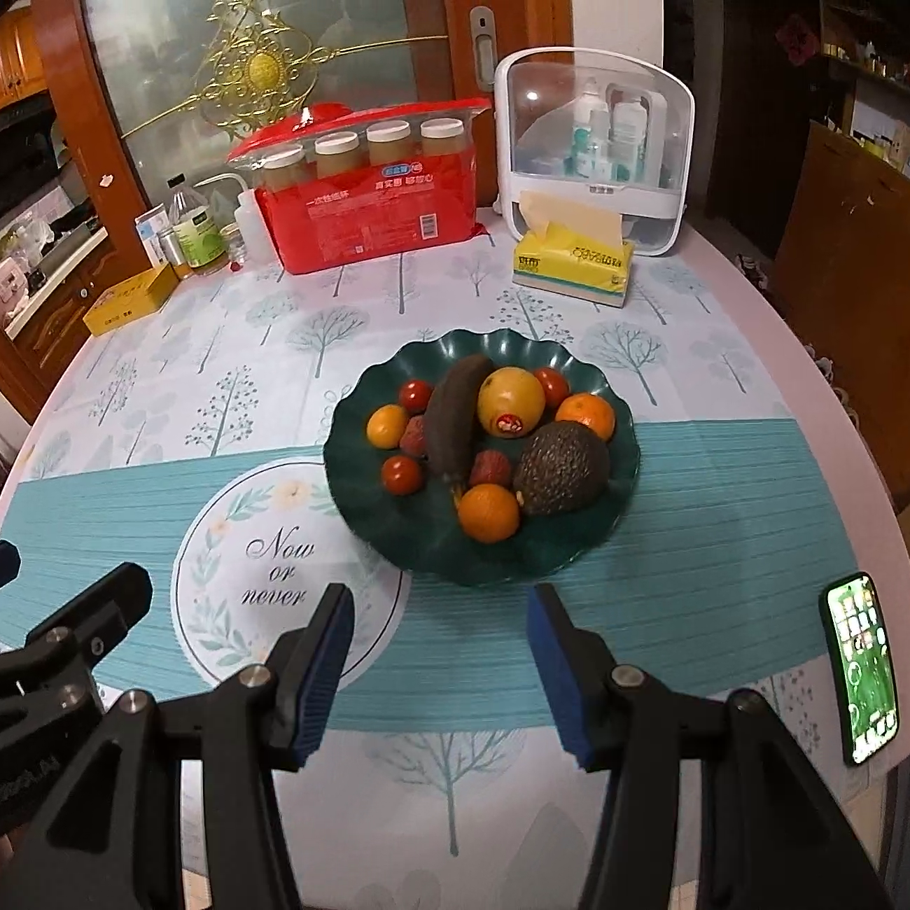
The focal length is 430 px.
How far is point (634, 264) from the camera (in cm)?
49.0
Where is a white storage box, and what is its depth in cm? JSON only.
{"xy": [598, 131], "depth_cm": 41.4}
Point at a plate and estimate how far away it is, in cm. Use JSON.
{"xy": [416, 532], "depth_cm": 29.9}
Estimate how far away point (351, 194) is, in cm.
44.5
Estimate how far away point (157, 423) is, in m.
0.409
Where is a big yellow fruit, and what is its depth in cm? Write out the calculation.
Pixel: (509, 400)
Edges: (511, 367), (511, 437)
Size in pixels = 437 - 367 = 70 px
True size ≈ 5.4 cm
Depth = focal length × true size / size in pixels = 430 × 5.4 / 70 = 33.2 cm
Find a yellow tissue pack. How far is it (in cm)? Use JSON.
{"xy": [586, 260], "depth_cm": 40.9}
